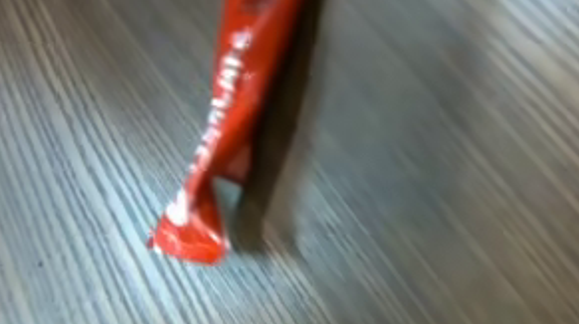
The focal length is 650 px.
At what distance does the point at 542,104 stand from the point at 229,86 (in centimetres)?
9.0

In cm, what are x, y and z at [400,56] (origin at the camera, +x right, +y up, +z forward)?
(3.2, 3.0, 18.8)

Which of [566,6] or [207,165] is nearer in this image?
[566,6]

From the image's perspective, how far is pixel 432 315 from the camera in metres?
0.18

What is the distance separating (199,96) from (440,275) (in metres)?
0.11

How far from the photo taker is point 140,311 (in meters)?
0.24

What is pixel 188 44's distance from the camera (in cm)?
23.5

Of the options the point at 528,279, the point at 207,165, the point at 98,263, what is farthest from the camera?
the point at 98,263

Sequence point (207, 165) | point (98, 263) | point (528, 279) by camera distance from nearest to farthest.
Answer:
point (528, 279)
point (207, 165)
point (98, 263)

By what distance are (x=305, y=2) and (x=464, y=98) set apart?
0.204 ft

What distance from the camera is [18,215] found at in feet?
0.93

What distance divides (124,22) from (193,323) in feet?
0.39

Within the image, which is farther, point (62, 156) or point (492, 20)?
point (62, 156)

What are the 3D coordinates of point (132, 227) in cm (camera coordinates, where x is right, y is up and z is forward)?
(-5.9, -2.5, 24.5)

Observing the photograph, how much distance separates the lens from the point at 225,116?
0.647ft

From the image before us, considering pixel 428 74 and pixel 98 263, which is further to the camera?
pixel 98 263

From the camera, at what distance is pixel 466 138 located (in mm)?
175

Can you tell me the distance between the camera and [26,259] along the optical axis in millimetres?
280

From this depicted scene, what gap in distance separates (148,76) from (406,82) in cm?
10.5

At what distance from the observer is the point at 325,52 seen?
0.664 ft

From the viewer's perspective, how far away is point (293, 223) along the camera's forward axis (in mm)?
204

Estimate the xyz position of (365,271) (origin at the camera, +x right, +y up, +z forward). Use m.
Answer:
(0.023, -0.033, 0.189)
